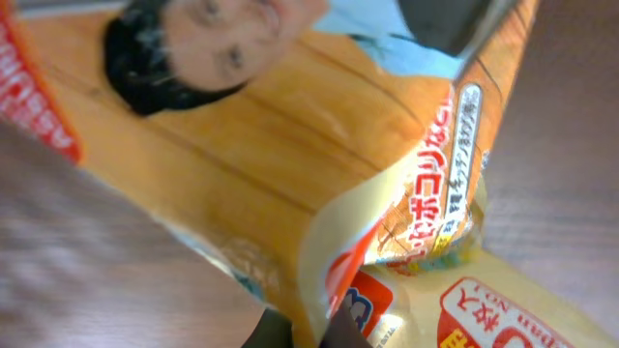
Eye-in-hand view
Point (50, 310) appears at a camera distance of 210 mm.
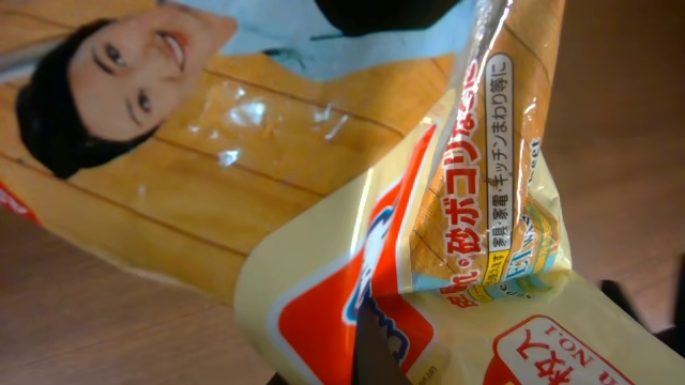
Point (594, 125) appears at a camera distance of 491 mm.
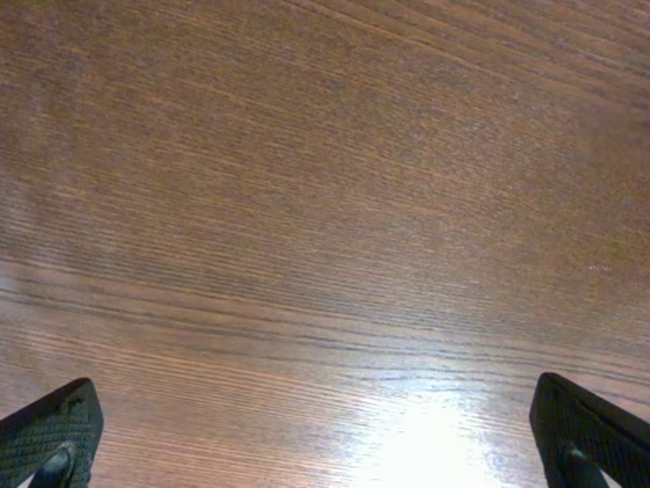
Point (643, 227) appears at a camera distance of 245 mm.
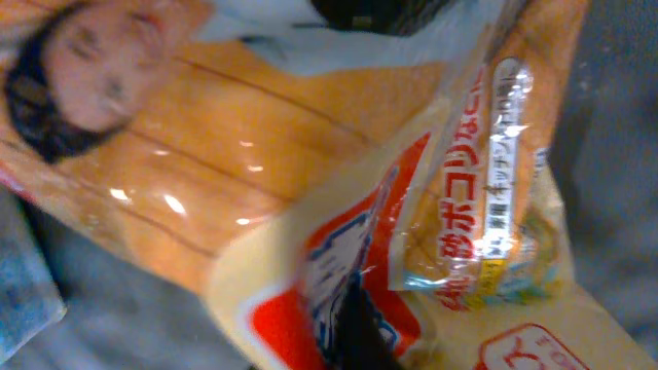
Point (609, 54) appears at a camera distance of 91 mm.
